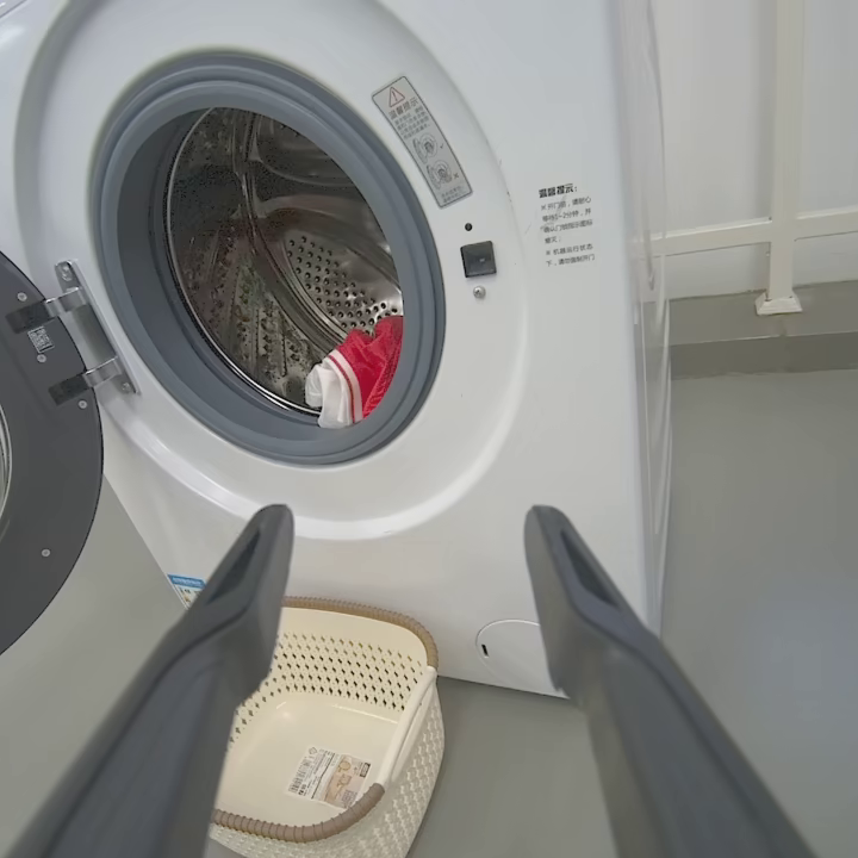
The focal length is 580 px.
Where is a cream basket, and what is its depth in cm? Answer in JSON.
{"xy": [340, 713], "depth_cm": 62.5}
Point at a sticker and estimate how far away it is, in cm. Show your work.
Pixel: (398, 99)
Opposite edges: (388, 84), (460, 200)
Span in the image = sqrt((460 - 388)^2 + (200 - 84)^2) = 137 px
True span: about 7.8 cm
Distance = focal length * true span / span in the image = 580 * 7.8 / 137 = 33.0 cm
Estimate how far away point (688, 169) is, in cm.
94.1
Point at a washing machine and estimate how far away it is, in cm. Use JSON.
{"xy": [250, 176], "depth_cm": 66.1}
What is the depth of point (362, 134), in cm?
35.9
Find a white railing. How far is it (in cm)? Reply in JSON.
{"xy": [796, 224], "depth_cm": 90.0}
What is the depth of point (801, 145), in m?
0.881
